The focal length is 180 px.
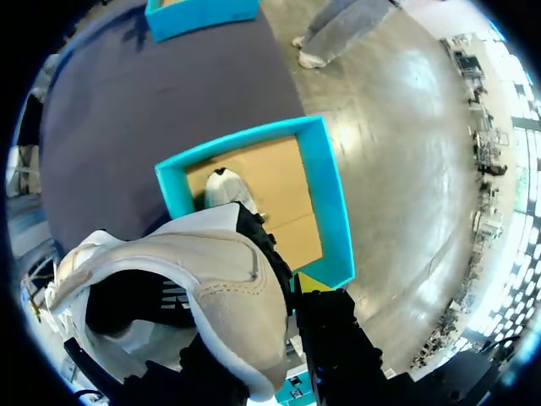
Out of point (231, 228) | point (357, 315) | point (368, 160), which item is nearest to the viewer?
point (231, 228)

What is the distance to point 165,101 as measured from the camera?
0.301 m

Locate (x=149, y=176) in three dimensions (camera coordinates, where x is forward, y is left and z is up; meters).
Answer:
(0.326, 0.311, 0.074)

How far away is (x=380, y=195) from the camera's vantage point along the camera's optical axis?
5.258ft

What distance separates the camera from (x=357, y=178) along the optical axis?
1.465 meters

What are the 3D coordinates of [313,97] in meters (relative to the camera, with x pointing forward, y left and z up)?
(1.193, -0.242, 0.867)

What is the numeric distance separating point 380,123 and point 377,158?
0.390 metres

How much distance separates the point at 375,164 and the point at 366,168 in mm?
142

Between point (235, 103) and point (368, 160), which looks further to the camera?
point (368, 160)

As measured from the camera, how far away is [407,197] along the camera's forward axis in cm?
178.3

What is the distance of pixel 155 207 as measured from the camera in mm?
344

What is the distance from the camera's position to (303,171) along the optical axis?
0.437 meters

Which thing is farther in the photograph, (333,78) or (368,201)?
(368,201)

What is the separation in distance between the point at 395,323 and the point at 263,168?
3949 millimetres

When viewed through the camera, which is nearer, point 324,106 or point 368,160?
point 324,106

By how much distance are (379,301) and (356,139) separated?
85.88 inches

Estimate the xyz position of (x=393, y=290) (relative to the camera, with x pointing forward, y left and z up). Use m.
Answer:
(2.093, -1.674, -1.244)

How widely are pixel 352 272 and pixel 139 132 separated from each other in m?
0.613

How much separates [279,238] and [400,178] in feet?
6.093

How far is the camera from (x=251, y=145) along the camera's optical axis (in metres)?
0.387

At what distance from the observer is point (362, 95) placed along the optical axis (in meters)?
1.329

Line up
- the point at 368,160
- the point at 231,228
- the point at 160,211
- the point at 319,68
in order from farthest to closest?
the point at 368,160, the point at 319,68, the point at 160,211, the point at 231,228

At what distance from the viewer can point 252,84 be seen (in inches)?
14.14
